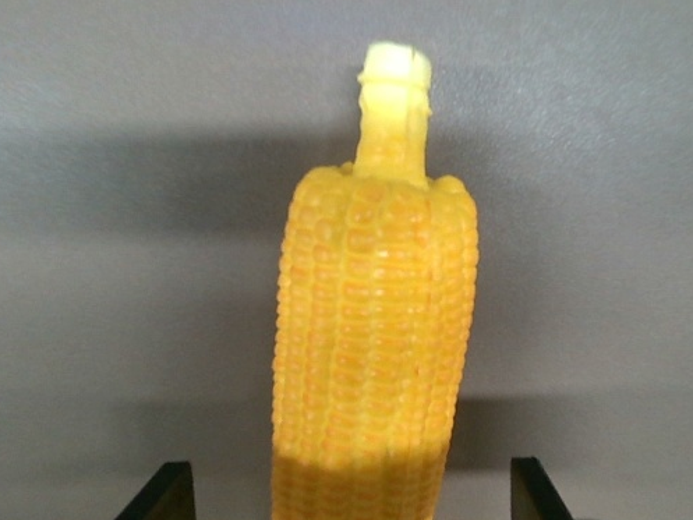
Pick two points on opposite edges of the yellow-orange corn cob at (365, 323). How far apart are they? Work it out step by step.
Physical size ≈ 4.5 cm
Edges: (278, 318), (468, 331)
Apparent size = √((468 − 278)² + (331 − 318)²) = 190 px
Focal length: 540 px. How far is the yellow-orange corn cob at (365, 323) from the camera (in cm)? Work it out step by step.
Distance = focal length × physical size / apparent size = 540 × 4.5 / 190 = 12.8 cm
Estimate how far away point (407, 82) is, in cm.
12.8
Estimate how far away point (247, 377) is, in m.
0.167
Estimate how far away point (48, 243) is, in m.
0.157
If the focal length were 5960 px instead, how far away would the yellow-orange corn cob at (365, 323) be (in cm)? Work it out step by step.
Distance = focal length × physical size / apparent size = 5960 × 4.5 / 190 = 141.2 cm
